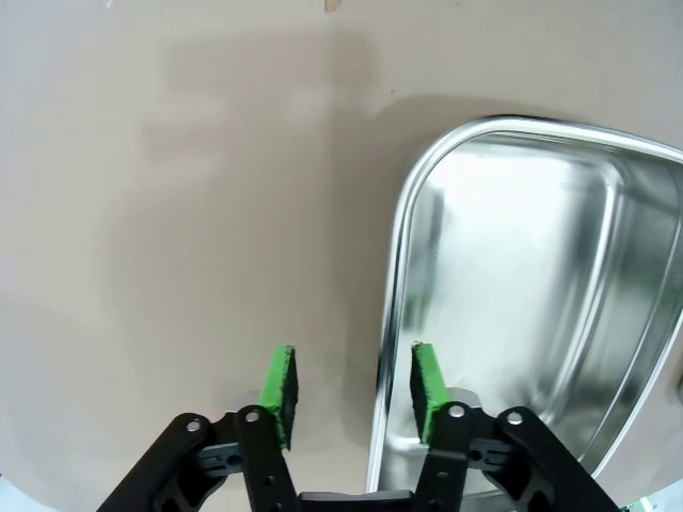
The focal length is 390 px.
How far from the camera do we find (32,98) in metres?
0.12

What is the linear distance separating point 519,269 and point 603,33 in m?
0.12

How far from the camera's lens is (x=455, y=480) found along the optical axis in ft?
0.25

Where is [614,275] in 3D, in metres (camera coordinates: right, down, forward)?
(0.135, 0.007, 0.159)

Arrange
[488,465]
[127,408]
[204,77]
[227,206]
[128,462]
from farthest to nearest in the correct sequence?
[128,462] → [127,408] → [227,206] → [204,77] → [488,465]

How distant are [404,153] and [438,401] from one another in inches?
3.49

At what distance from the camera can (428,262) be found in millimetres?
158

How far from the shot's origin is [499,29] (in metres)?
0.12

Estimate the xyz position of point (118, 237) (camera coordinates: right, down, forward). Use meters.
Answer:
(-0.098, -0.011, 0.152)

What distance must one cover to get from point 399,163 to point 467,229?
0.130ft

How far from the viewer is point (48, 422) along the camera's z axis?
0.20m

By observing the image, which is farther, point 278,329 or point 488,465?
point 278,329

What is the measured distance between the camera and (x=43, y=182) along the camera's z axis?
0.14m

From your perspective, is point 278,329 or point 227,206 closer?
point 227,206

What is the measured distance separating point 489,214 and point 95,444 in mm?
280

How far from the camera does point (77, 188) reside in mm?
142

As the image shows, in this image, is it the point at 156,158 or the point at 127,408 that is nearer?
the point at 156,158

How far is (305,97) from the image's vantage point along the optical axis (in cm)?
13.2

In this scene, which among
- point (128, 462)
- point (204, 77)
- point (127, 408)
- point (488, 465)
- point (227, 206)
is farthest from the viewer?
point (128, 462)

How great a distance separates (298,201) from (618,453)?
0.31 meters

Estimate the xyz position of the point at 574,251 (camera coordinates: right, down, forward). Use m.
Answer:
(0.107, -0.005, 0.156)

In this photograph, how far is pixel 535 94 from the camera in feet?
0.43
